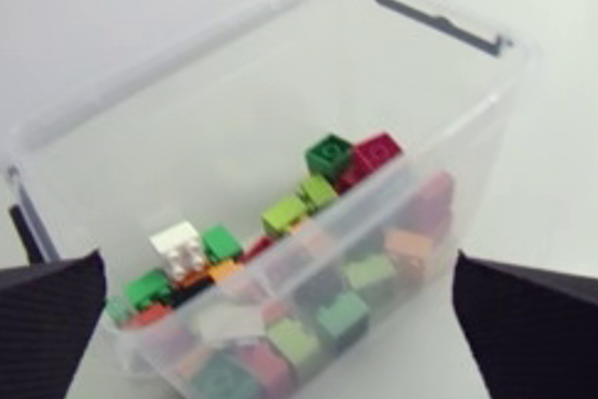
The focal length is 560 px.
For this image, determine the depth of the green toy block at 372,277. The depth is 307mm.
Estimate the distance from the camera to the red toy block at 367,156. About 425mm from the camera.
